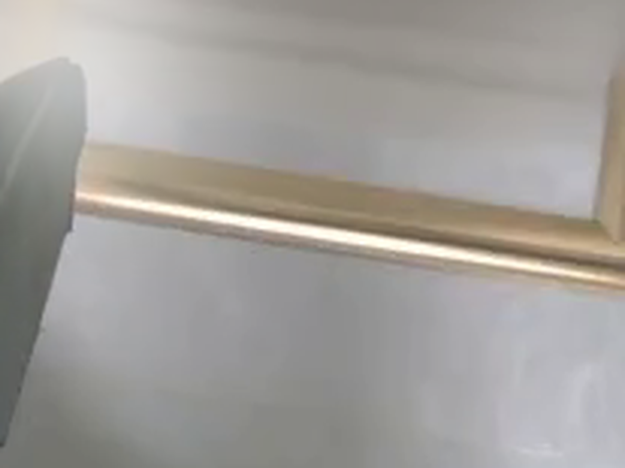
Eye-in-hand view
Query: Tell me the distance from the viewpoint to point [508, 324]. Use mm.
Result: 565 millimetres
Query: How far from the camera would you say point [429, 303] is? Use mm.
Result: 568 millimetres
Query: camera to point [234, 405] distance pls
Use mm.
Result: 570 millimetres
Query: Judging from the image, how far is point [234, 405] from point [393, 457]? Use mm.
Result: 93 millimetres
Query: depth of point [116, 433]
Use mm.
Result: 573 millimetres
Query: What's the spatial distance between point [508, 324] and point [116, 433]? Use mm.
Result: 227 millimetres
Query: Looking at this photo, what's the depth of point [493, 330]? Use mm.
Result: 565 millimetres
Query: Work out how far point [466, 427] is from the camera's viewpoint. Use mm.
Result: 564 millimetres
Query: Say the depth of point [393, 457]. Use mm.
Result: 565 millimetres
